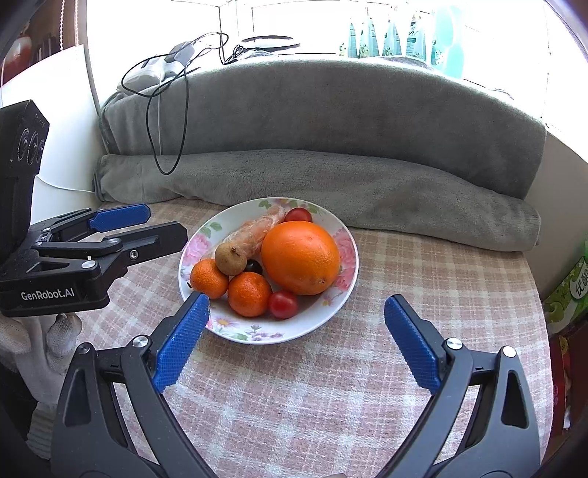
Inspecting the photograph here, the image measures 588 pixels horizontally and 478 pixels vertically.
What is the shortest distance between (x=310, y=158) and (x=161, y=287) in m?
0.24

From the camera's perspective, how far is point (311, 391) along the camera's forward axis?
0.507ft

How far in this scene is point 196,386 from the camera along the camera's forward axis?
0.15m

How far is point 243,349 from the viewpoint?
0.603 ft

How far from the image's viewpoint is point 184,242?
0.13m

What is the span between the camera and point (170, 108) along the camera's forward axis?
279 millimetres

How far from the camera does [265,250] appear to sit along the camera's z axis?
0.652 feet

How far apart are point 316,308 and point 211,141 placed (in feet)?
0.93

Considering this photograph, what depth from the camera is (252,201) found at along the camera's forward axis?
0.909 feet

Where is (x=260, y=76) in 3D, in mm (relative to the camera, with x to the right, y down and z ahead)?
(-41, -199, 226)

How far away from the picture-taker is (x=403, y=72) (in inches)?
7.12

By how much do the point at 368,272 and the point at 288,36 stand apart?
2.857 ft

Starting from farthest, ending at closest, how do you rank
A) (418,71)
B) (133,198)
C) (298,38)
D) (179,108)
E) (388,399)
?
(298,38) → (133,198) → (179,108) → (418,71) → (388,399)

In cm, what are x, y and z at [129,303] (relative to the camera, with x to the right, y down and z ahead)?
(-19.9, 8.0, 21.3)

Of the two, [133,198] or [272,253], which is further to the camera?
[133,198]

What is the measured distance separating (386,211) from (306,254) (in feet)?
0.48

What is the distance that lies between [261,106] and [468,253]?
33.5 centimetres

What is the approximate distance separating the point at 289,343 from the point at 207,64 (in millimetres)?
601

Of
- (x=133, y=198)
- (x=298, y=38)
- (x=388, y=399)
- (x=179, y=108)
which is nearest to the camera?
(x=388, y=399)

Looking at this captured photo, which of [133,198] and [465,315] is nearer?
[465,315]

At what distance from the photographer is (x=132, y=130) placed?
0.32 metres

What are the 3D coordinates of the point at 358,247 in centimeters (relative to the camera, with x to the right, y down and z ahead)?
(7.6, 1.0, 26.0)

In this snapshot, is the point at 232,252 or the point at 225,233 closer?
the point at 232,252
